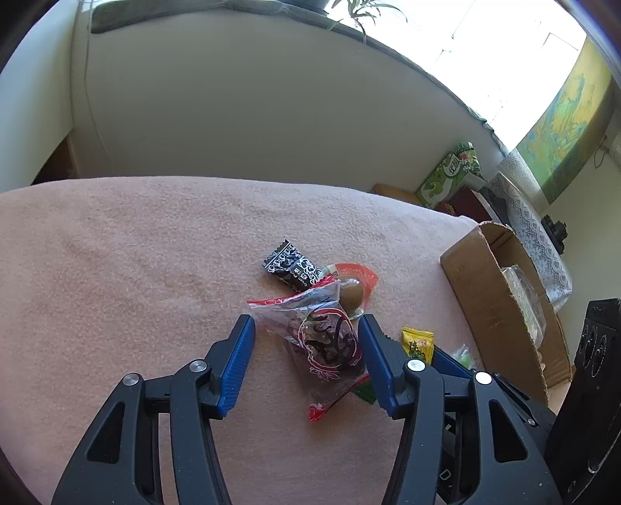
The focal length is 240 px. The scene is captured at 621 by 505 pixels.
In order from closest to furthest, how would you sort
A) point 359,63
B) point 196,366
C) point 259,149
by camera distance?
point 196,366
point 359,63
point 259,149

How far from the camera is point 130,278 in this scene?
0.112m

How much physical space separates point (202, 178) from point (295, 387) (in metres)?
0.169

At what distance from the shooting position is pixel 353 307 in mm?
148

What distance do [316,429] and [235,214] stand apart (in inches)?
5.89

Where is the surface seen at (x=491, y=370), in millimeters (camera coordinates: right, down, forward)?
(179, 108, 159)

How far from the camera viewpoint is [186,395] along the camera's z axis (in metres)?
0.060

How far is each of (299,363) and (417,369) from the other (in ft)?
0.224

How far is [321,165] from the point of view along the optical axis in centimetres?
66.5

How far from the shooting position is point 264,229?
168 mm

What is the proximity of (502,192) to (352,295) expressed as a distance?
4.026ft

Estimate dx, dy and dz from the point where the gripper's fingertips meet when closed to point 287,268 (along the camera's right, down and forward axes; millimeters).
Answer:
(-12, -29, 17)

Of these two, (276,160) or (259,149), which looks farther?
(276,160)

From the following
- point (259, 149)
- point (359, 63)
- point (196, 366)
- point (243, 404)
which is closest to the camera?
point (196, 366)

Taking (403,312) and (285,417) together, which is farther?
(403,312)

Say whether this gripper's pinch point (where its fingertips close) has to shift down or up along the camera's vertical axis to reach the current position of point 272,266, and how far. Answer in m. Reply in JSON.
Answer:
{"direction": "up", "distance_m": 0.030}

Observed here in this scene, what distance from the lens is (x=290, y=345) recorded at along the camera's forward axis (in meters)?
0.123

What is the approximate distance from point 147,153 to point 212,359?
0.591 metres

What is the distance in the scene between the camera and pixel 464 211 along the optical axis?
72.3 cm

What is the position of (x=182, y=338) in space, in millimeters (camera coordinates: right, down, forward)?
(-65, 42, 109)

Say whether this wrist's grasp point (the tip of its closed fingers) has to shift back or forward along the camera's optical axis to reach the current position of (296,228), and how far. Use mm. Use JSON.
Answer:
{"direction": "forward", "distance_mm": 49}

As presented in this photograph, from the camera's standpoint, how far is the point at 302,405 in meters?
0.112

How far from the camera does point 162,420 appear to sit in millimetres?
81

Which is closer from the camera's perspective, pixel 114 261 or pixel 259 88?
pixel 114 261

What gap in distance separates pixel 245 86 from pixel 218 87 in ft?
0.189

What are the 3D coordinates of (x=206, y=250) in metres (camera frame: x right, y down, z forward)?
(-0.063, -0.005, 0.142)

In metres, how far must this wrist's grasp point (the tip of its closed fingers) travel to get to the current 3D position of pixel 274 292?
0.027
